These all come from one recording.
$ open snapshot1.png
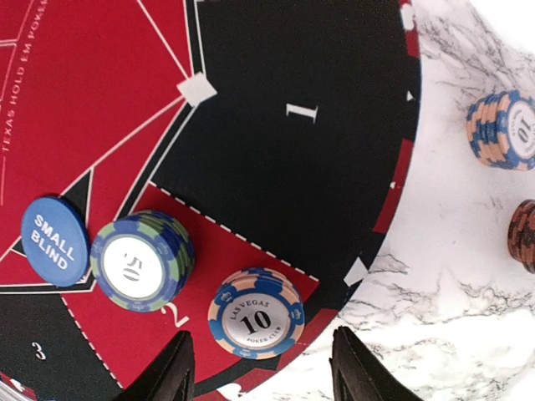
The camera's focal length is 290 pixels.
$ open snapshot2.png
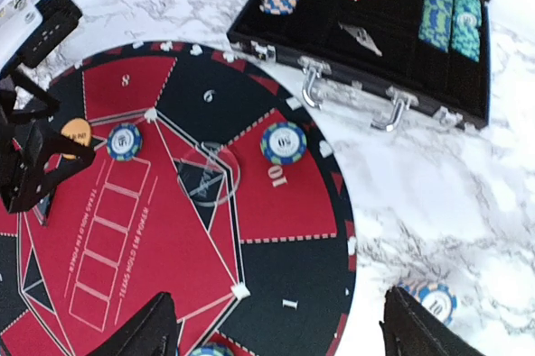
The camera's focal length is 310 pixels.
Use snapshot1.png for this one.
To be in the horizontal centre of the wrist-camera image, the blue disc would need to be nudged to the right.
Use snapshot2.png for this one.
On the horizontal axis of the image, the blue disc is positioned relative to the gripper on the left.
